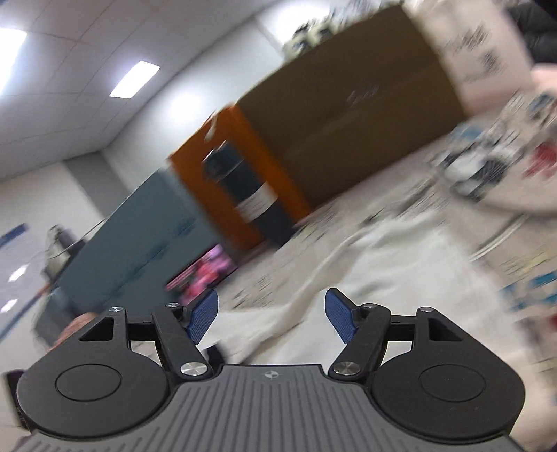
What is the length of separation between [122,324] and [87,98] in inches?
127.95

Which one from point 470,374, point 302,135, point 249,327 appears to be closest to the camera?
point 470,374

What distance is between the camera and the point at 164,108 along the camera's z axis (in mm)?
3498

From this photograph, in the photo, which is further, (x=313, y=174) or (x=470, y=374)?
(x=313, y=174)

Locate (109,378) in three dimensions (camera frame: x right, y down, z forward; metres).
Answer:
(-0.039, 0.035, 0.046)

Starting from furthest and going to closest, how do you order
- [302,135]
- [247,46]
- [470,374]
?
[247,46] > [302,135] > [470,374]

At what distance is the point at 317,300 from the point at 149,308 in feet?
1.64

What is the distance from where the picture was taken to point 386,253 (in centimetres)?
26.2

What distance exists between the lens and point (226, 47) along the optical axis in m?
3.15

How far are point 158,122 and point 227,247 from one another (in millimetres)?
3877

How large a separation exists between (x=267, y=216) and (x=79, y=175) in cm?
390.5

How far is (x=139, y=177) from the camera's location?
153.71 inches

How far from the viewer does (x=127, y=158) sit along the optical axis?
12.421 feet

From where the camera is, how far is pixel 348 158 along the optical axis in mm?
491

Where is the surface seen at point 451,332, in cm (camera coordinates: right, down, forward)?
(5.8, 3.3, 6.5)

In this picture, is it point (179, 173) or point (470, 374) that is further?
point (179, 173)

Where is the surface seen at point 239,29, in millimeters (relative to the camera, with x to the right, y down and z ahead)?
(-501, -3084, 3033)

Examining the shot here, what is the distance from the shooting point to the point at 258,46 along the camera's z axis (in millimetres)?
3168

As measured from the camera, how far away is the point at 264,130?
0.50 metres

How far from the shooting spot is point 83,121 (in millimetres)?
2409

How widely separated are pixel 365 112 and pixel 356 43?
0.14 metres

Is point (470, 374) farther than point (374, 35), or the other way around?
point (374, 35)

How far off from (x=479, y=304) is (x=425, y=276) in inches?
2.52
